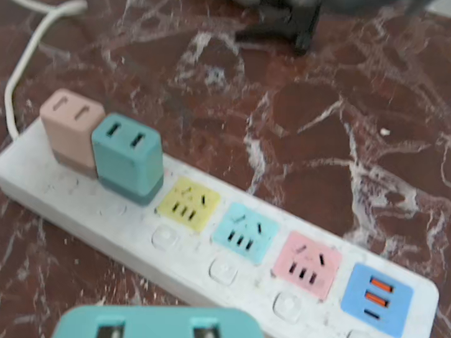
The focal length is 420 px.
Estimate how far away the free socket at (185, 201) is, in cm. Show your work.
Physical size ≈ 3.4 cm
Edges: (168, 193), (212, 215)
Size in pixels = √((212 - 168)² + (215 - 193)²) = 49 px
Distance = focal length · physical size / size in pixels = 420 · 3.4 / 49 = 29.1 cm
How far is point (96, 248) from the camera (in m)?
0.302
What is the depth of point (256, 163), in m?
0.345
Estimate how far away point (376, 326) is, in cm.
23.5
